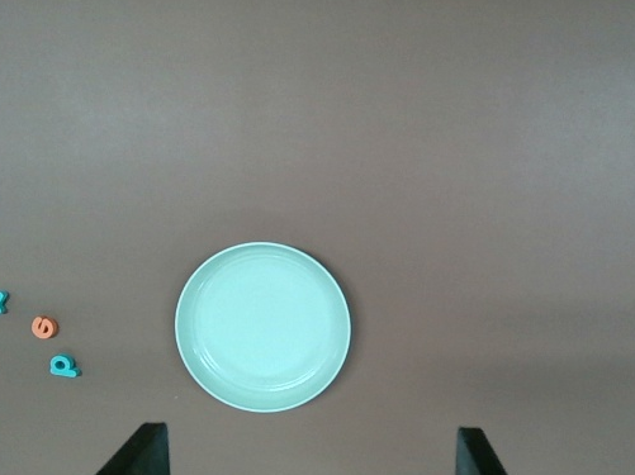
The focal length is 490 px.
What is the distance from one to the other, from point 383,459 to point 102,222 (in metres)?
0.438

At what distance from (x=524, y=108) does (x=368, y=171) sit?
0.609 ft

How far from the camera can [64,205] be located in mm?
587

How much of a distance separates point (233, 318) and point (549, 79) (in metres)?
0.445

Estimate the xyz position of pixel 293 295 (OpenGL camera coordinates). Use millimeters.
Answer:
(-27, -68, -567)

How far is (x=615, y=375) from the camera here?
1.806 feet

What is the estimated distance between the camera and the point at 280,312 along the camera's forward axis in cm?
57.1

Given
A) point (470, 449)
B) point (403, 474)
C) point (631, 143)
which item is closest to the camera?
point (470, 449)

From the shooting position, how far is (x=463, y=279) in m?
0.556

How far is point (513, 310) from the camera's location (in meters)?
0.554

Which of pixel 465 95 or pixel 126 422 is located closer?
pixel 465 95

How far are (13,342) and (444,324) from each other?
51.9cm

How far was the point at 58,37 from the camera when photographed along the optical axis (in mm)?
568

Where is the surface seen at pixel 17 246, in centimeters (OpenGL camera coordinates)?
(-35.2, -1.1, -59.7)

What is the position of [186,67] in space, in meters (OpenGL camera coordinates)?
(-0.143, 0.187, -0.560)

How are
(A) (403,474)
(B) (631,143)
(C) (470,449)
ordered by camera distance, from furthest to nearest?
1. (A) (403,474)
2. (B) (631,143)
3. (C) (470,449)

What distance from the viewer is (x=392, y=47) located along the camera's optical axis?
21.22 inches

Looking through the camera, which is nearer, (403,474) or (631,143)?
(631,143)

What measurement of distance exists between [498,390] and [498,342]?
0.060 meters

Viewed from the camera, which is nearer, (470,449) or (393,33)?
(470,449)

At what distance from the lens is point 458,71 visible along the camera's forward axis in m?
0.535

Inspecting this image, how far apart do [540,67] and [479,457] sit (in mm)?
515

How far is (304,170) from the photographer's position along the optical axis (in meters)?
0.560
